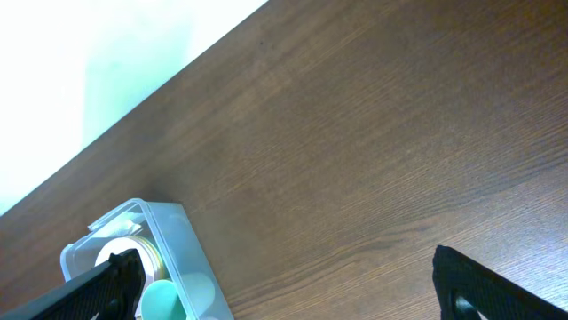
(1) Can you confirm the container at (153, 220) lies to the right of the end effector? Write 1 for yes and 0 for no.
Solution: 0
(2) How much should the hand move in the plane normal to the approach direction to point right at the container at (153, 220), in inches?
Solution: The gripper should go 7.1 inches to the left and 6.8 inches down.
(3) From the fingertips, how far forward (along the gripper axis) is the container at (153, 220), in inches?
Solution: The container at (153, 220) is 10.0 inches ahead.
